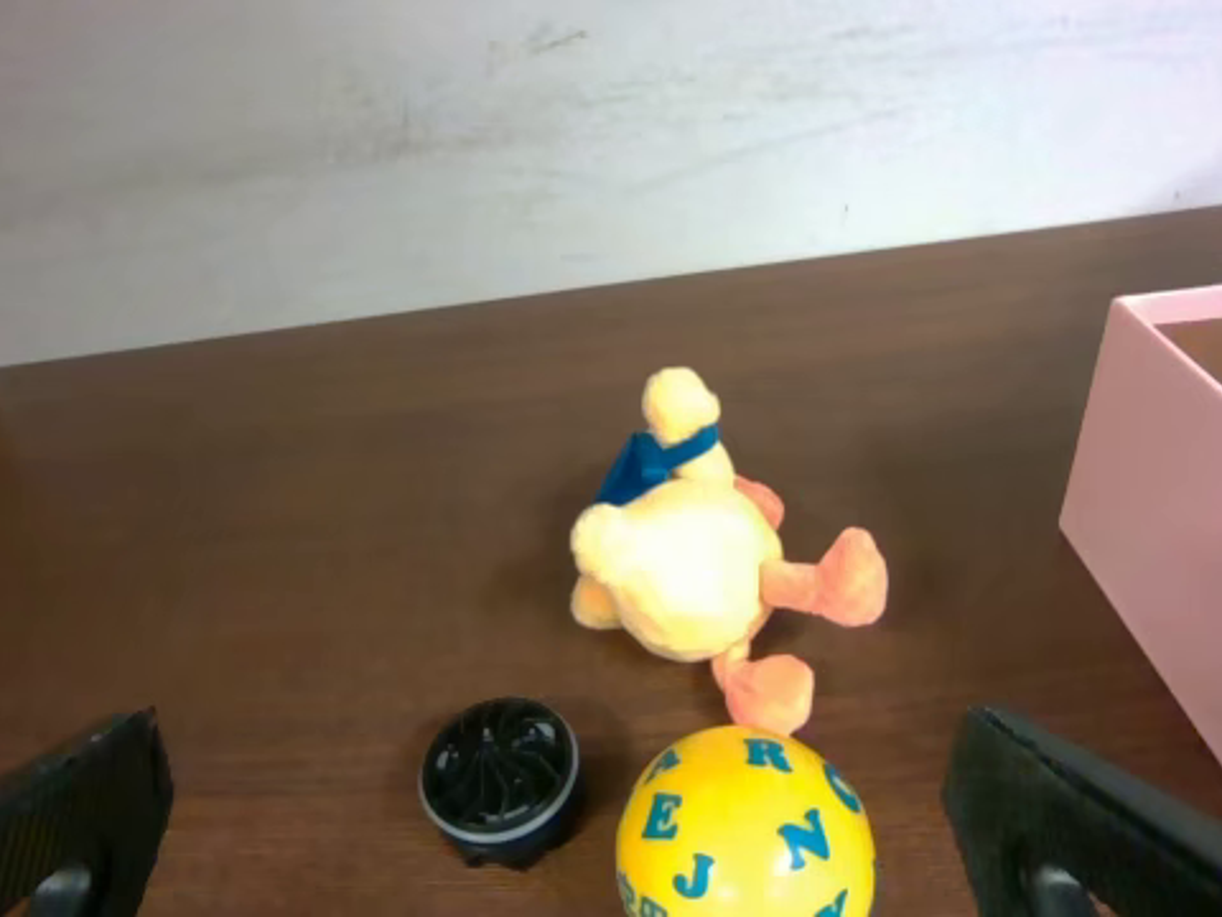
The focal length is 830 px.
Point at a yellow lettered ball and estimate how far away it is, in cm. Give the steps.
Location: (744, 831)
Edge pixels: (622, 821), (866, 821)
Span in pixels = 866 - 622 = 244 px
Actual span: about 6.4 cm
Distance = focal length * actual span / span in pixels = 830 * 6.4 / 244 = 21.8 cm
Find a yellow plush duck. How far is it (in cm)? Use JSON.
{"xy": [688, 576], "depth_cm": 28.5}
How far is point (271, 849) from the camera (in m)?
0.277
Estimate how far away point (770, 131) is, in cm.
55.3
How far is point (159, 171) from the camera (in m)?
0.590
